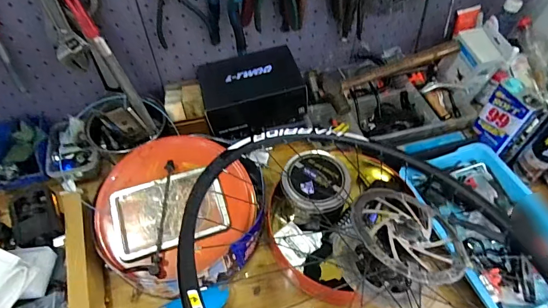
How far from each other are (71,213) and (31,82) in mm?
290

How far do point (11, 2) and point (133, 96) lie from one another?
0.787 ft

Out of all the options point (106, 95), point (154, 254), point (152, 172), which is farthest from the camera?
point (106, 95)

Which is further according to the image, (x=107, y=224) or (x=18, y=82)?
(x=18, y=82)

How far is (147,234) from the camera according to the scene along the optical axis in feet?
2.10

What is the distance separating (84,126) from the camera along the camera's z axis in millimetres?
780

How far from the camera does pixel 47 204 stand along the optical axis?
2.183ft

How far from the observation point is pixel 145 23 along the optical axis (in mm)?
708

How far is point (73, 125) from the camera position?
0.80 m

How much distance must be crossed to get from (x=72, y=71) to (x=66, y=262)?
374 millimetres

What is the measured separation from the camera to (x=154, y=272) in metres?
0.61

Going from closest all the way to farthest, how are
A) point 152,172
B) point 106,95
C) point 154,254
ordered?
point 154,254 < point 152,172 < point 106,95

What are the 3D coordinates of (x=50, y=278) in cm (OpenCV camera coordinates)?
(-36.4, 20.3, 60.6)

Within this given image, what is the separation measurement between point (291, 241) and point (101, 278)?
0.34m

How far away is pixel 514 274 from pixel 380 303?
1.063 feet

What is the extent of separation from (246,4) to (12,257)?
1.855 feet

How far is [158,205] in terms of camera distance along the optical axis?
65.8 centimetres

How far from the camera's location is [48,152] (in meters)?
0.78

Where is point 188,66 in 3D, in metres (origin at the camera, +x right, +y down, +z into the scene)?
(-0.188, -0.192, 0.808)

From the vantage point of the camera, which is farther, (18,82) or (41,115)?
(41,115)

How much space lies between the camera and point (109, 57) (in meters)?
0.66

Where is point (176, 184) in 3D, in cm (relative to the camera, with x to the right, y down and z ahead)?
(-17.8, 5.5, 67.2)
